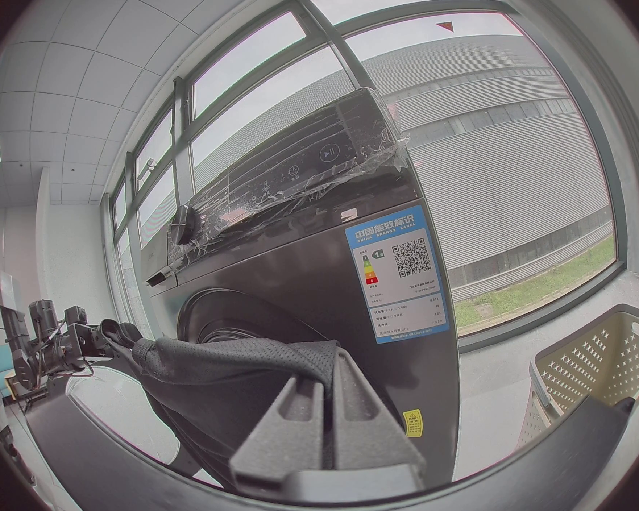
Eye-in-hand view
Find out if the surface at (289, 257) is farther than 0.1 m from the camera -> yes
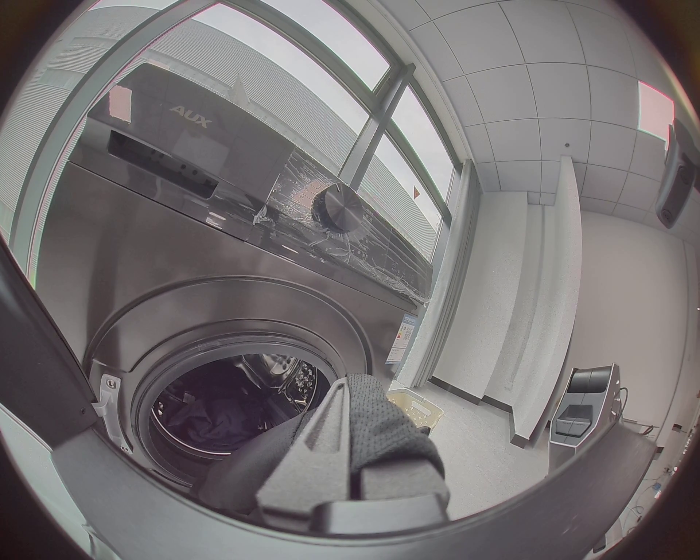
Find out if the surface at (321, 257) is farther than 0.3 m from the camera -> no
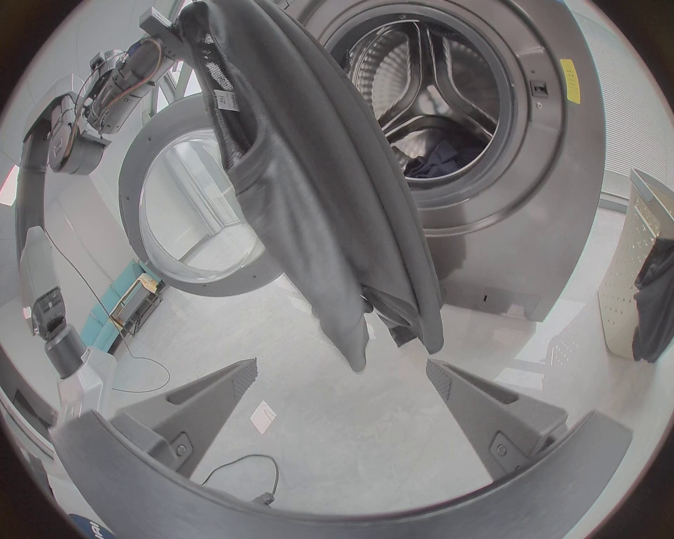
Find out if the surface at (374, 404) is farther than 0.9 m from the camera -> no
